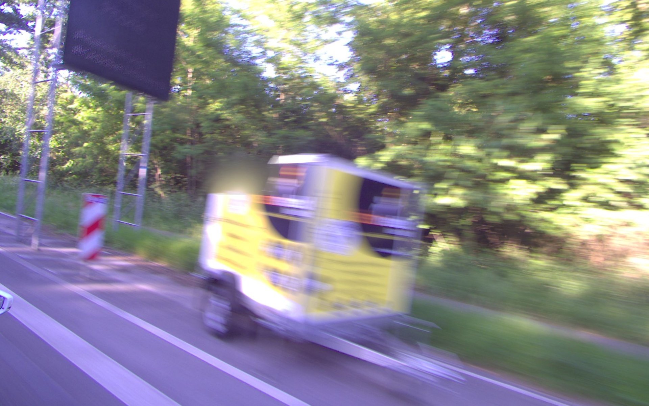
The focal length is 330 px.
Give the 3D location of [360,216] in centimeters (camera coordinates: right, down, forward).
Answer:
(32, 4, 312)

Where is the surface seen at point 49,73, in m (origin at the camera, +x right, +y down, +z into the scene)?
(-5.46, -2.63, 6.58)

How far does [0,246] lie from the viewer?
658 centimetres

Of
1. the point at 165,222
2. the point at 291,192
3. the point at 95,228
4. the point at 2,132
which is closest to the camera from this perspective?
the point at 291,192

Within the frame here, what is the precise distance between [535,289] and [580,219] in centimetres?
258

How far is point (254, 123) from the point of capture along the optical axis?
1159cm

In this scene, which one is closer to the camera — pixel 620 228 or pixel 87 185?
pixel 620 228

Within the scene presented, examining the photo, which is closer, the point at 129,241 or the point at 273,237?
the point at 273,237

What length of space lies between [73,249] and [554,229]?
11.5 m

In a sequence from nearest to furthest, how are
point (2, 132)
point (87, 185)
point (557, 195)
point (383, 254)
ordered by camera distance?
point (383, 254), point (557, 195), point (87, 185), point (2, 132)

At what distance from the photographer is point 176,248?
6865mm

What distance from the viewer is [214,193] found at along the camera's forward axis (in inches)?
181

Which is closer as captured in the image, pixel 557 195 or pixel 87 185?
pixel 557 195

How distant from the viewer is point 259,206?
3531mm

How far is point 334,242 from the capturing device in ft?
10.2

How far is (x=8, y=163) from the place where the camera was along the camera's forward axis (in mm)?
29482

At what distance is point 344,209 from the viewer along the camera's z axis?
315 centimetres

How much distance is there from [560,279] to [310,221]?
7871 mm

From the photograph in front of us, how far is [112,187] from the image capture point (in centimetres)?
2163

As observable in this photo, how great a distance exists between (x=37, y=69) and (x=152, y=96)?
6.97ft

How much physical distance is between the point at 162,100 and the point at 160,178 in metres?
11.9

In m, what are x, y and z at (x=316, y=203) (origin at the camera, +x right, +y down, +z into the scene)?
(-0.08, -0.07, 2.87)

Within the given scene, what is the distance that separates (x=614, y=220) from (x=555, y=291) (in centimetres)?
236
